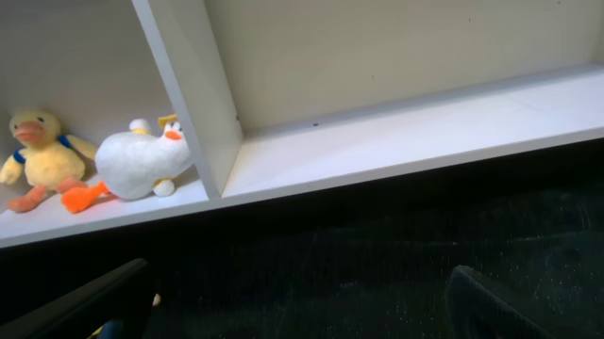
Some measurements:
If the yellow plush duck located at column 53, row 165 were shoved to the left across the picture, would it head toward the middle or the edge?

the edge

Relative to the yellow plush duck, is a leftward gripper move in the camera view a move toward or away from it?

toward

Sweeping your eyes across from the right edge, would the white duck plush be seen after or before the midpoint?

after

